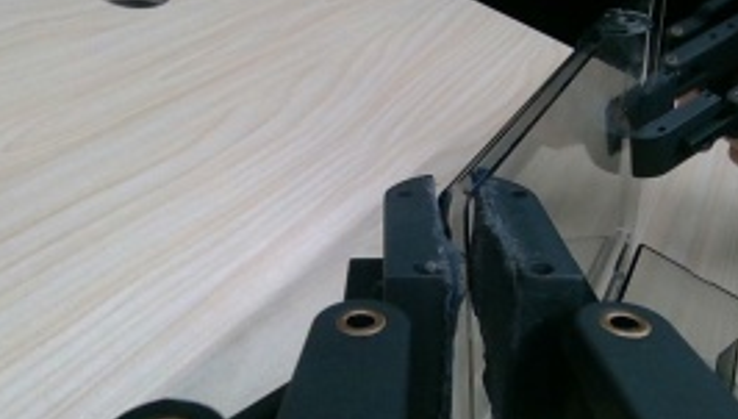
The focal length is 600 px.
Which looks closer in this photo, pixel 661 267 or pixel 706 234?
pixel 661 267

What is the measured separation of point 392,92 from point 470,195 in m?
0.32

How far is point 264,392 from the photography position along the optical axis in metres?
0.24

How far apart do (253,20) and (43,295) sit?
0.860ft

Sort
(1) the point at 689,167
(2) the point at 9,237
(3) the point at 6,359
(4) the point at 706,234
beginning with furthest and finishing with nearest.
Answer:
(1) the point at 689,167
(4) the point at 706,234
(2) the point at 9,237
(3) the point at 6,359

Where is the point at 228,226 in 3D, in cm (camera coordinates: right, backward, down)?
(-6.7, -29.6, 0.8)

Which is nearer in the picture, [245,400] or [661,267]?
[245,400]

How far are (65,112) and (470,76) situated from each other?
273 mm

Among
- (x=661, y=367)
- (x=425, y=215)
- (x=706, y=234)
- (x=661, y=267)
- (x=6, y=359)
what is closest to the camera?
(x=661, y=367)

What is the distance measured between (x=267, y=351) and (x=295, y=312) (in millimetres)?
23

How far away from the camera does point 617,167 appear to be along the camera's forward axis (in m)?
0.23

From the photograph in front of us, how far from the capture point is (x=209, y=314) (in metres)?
0.26

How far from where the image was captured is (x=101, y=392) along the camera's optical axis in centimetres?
22.7

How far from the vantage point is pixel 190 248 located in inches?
11.07

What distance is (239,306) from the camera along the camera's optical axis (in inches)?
10.42

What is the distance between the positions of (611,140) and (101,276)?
21.6 centimetres

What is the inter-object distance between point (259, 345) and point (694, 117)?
0.20 metres

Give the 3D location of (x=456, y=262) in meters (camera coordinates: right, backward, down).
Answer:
(0.013, -0.091, 0.008)

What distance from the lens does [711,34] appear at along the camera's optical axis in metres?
0.26

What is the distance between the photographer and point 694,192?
1.323ft

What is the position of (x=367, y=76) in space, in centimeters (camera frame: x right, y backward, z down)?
(0.0, -42.0, -9.3)

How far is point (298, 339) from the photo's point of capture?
258 mm
